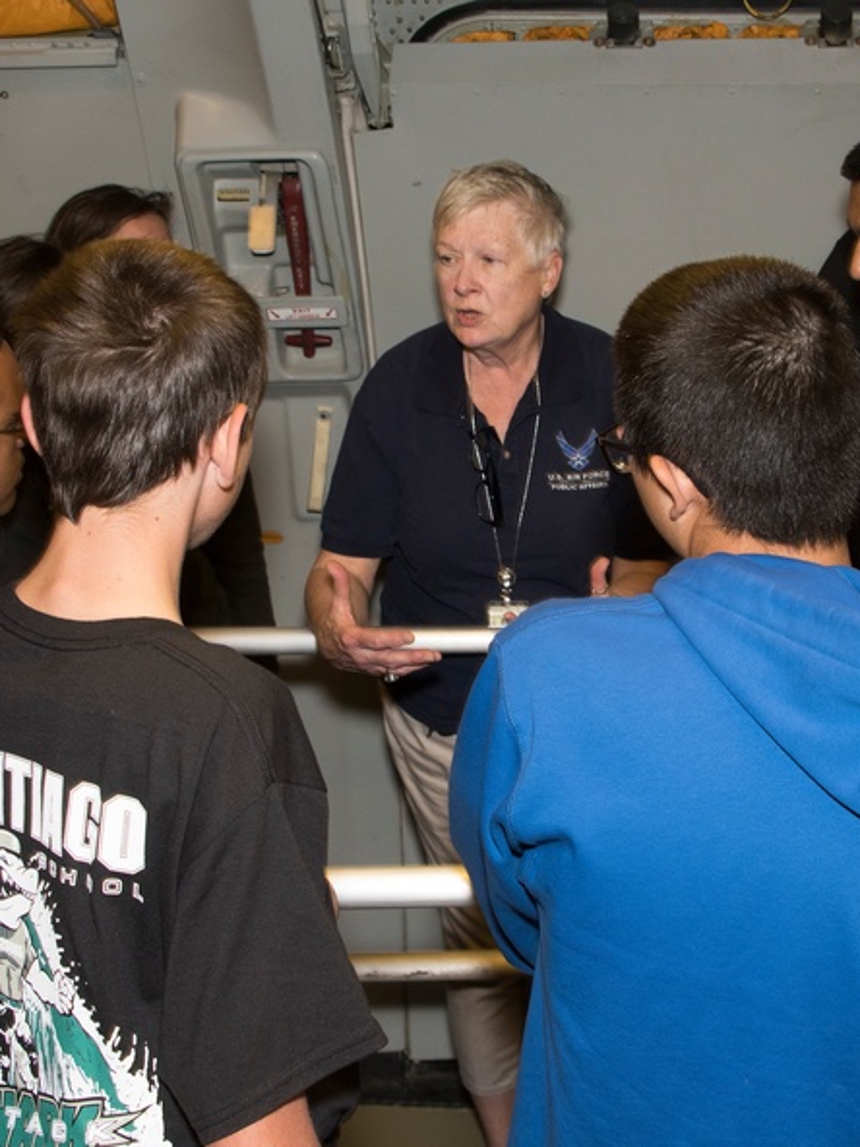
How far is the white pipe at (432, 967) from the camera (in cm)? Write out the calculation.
Endpoints: (354, 969), (511, 965)
Real size: about 23.1 cm
Size in the image = sqrt((511 - 354)^2 + (969 - 965)^2) = 157 px
Focal length: about 1360 px
Depth = focal length * real size / size in the image = 1360 * 23.1 / 157 = 200.1 cm
